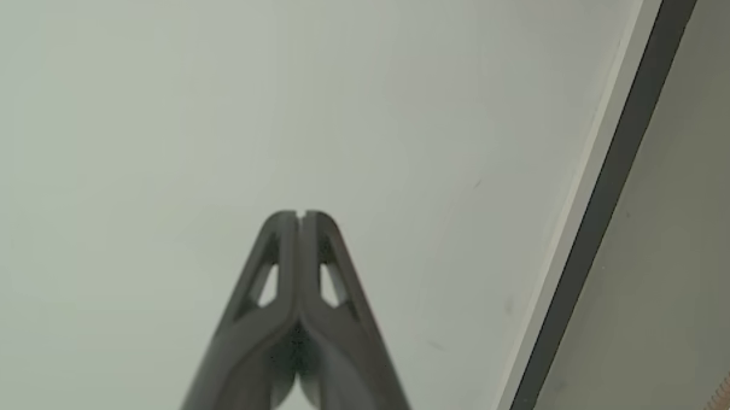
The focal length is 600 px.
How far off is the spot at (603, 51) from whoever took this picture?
0.710 m.
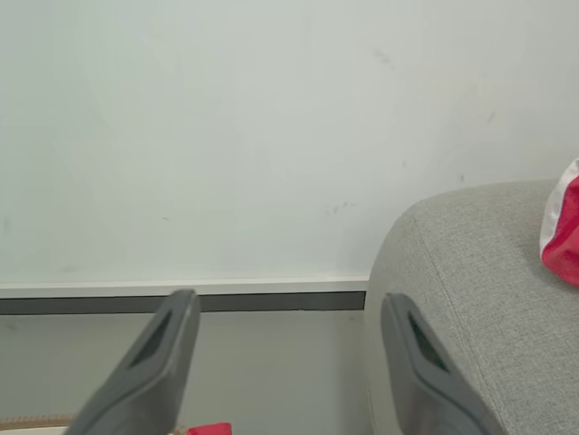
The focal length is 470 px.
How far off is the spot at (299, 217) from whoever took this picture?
0.780 m.
